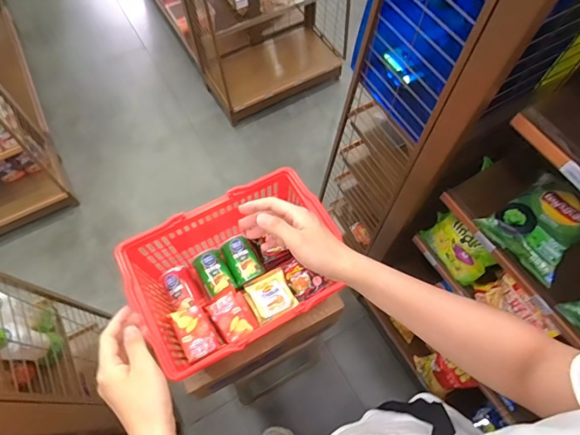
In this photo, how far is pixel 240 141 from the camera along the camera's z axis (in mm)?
2054

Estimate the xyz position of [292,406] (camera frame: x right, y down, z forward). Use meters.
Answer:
(0.009, 0.704, 1.525)

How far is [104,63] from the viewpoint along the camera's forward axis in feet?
7.421

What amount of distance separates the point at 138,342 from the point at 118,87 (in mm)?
2031

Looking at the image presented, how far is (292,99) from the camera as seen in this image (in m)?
2.141

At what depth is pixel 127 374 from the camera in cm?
44.3

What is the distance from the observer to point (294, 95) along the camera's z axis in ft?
7.030

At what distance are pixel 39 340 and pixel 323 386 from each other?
3.615 ft

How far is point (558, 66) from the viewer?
78.8 cm

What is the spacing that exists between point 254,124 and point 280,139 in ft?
0.525

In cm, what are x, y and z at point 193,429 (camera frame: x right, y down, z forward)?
(-33.9, 74.3, 144.4)

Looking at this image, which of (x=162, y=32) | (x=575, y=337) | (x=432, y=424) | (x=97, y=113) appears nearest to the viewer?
(x=432, y=424)

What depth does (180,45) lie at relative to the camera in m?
2.272

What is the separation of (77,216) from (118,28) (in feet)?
4.076

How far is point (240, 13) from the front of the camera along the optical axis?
216.3 cm

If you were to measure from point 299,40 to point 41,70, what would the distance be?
1.392 meters

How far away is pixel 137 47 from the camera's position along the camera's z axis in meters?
2.323

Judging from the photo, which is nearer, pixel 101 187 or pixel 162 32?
pixel 101 187

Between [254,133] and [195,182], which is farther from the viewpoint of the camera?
[254,133]

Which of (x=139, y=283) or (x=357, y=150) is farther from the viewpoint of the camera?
(x=357, y=150)

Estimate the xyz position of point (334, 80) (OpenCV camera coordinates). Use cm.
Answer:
(24.0, -73.3, 218.5)

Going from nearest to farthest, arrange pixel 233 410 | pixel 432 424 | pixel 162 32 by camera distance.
pixel 432 424
pixel 233 410
pixel 162 32

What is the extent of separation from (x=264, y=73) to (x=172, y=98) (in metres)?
0.489
